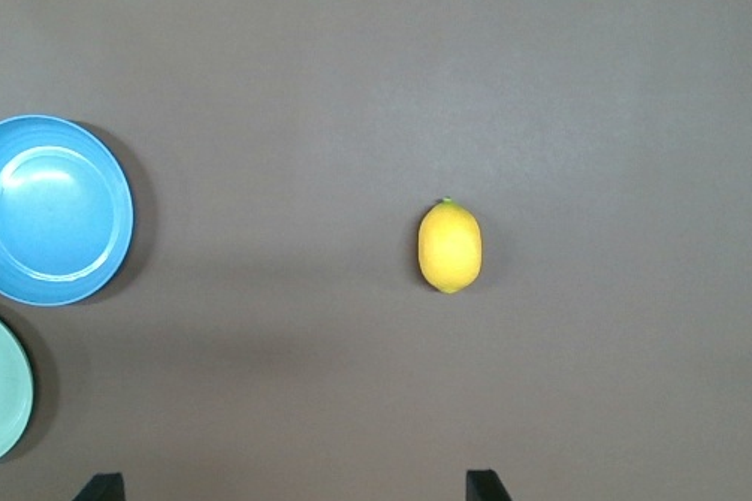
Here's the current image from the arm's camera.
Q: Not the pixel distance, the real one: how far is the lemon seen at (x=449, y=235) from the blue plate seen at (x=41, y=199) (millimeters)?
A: 423 mm
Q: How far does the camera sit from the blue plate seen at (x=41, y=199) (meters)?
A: 0.605 m
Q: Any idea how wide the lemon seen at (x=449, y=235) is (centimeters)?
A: 5.7 cm
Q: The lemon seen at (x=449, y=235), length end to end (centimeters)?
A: 9.0 cm
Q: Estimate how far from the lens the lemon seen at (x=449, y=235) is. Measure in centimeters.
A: 54.3 cm
